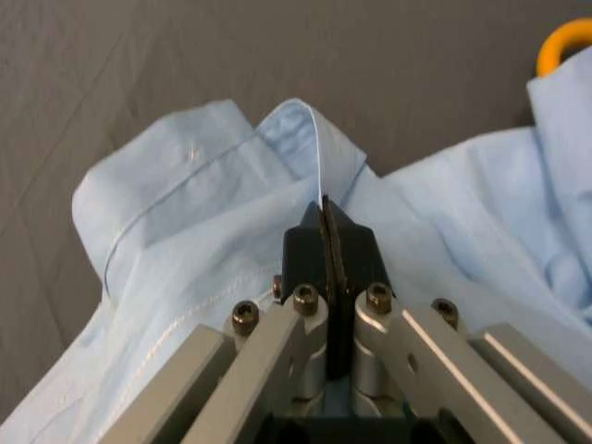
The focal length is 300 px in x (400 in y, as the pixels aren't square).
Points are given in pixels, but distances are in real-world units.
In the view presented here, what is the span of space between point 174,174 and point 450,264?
149 millimetres

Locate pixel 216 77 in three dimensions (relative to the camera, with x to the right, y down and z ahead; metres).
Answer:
(-0.065, -0.094, 0.256)

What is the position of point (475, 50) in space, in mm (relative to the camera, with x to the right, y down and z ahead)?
(125, -89, 204)

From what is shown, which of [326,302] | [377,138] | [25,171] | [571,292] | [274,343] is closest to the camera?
[274,343]

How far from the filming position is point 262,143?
0.585 feet

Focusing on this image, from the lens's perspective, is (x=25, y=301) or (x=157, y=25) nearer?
(x=25, y=301)

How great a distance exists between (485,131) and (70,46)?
0.392 m

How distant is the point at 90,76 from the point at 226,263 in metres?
0.252

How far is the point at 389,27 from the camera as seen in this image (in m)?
0.232

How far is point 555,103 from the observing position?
138mm

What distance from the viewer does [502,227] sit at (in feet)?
0.448

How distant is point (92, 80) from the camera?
29.1 cm

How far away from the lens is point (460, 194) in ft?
0.475

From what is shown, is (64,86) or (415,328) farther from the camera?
(64,86)

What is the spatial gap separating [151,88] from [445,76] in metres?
0.240

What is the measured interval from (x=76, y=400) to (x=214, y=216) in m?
0.132

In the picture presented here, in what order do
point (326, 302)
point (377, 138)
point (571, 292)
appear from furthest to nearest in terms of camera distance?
point (377, 138) > point (571, 292) > point (326, 302)

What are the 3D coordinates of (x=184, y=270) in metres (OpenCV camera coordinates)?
(-0.054, 0.017, 0.150)

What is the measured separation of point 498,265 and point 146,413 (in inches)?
5.59

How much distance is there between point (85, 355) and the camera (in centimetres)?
19.7

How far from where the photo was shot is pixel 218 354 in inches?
3.00

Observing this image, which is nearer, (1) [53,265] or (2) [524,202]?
(2) [524,202]

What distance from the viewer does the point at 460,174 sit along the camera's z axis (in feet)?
0.479
